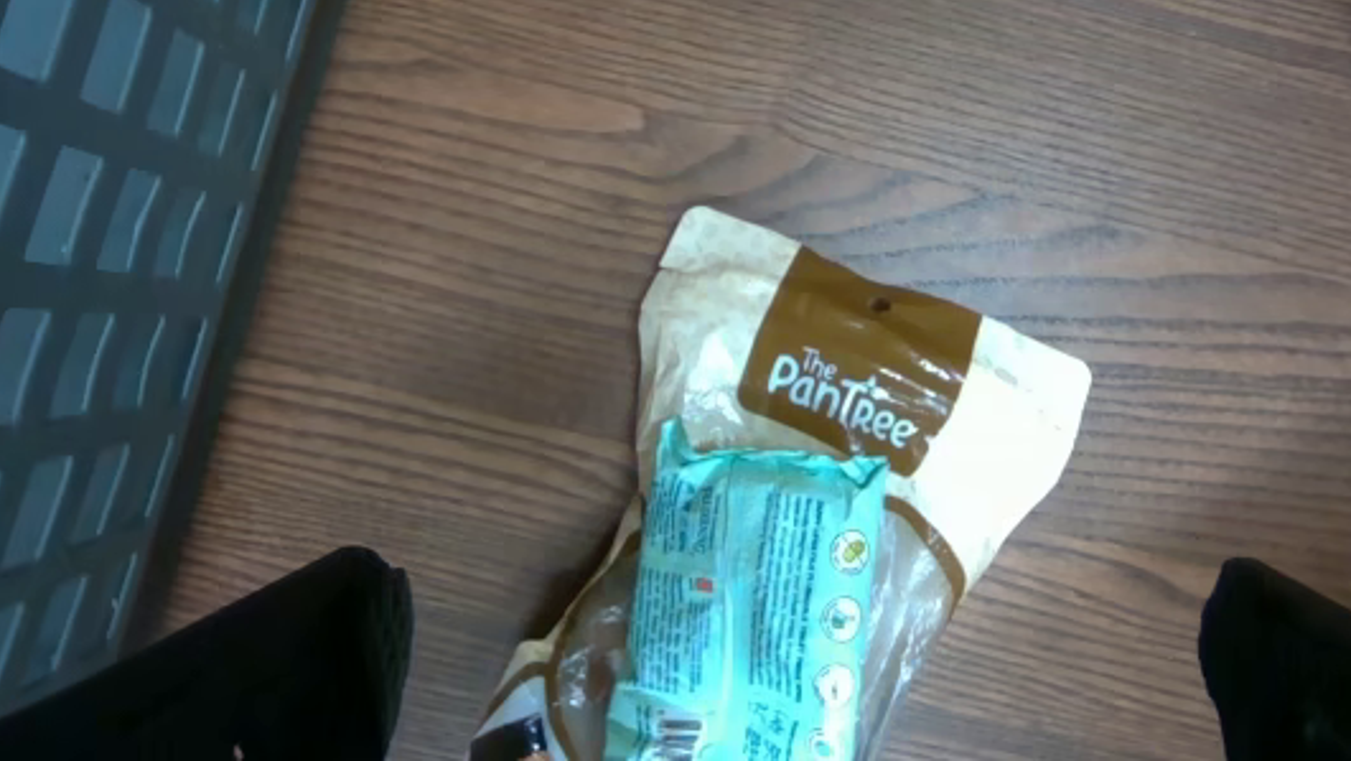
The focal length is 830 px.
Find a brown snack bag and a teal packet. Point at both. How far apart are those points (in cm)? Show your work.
Brown snack bag: at (807, 357), depth ~ 27.1 cm
Teal packet: at (741, 683), depth ~ 24.9 cm
Difference across the image ~ 9.9 cm
Depth difference = 27.1 - 24.9 = 2.2 cm
Total distance = sqrt(difference across the image**2 + depth difference**2) = sqrt(9.9**2 + 2.2**2) = 10.1 cm
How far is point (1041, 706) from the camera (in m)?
0.30
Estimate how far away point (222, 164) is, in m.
0.23
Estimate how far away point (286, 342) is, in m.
0.29
